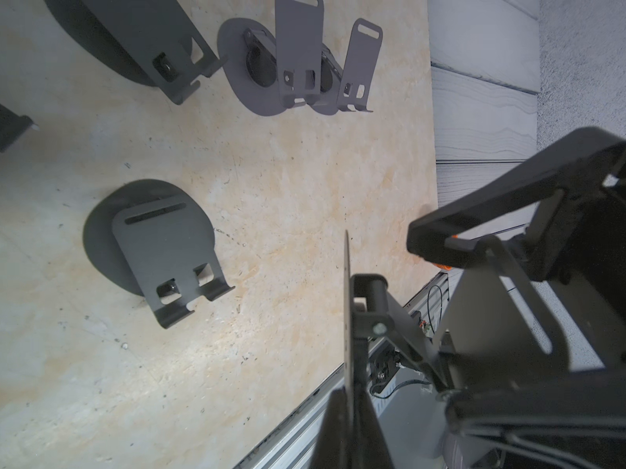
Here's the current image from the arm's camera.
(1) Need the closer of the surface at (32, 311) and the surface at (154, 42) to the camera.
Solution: The surface at (32, 311)
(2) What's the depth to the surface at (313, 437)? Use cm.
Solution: 6.5 centimeters
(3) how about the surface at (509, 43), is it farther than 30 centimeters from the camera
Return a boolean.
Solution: True
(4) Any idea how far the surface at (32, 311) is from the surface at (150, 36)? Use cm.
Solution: 18.4 centimeters
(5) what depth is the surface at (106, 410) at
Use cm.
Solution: 19.9 centimeters
